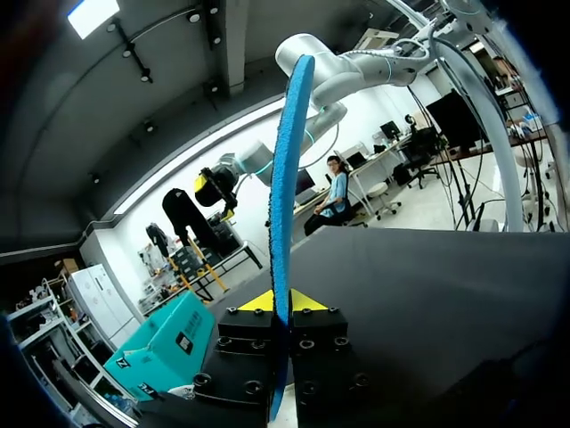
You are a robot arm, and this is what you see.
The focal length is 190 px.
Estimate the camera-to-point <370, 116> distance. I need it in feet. Roughly 12.1 ft
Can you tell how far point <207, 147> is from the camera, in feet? Roughly 10.0 ft
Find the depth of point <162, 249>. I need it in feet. Roughly 7.3 ft
